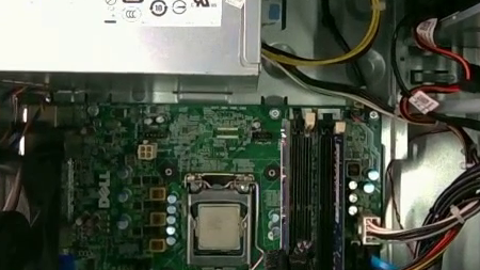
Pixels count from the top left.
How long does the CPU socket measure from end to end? 6.5 centimeters
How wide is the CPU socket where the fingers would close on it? 4.6 centimeters
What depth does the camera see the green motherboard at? 30.7 centimeters
